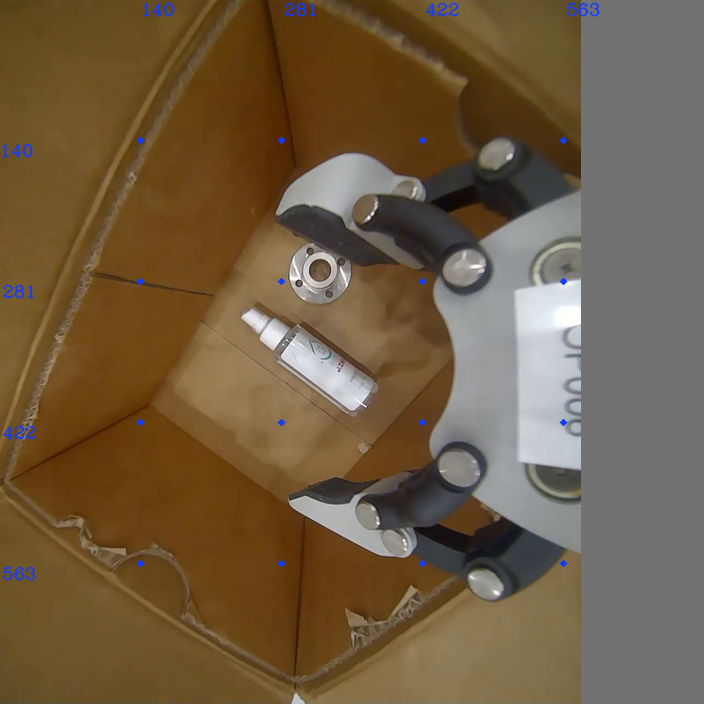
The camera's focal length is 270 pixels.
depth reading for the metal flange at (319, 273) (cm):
23.7
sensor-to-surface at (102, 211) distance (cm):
11.0
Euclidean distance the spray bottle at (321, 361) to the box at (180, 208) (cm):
15.3
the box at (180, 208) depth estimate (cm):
14.5
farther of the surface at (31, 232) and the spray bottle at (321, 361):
spray bottle at (321, 361)
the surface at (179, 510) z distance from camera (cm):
21.5
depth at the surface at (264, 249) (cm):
25.0
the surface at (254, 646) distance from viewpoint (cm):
16.5
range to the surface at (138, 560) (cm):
16.9
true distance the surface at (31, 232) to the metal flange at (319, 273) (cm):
19.6
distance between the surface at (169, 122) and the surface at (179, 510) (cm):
25.5
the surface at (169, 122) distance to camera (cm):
10.5
